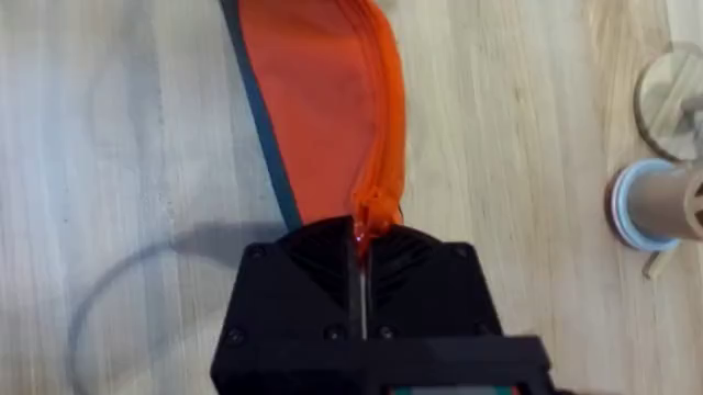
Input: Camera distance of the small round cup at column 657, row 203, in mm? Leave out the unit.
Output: 321
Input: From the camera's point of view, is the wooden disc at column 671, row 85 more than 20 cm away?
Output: Yep.
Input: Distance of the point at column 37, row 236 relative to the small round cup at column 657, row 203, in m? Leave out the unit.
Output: 0.455
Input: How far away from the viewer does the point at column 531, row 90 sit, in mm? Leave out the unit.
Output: 347
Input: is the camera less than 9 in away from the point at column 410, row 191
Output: Nope.
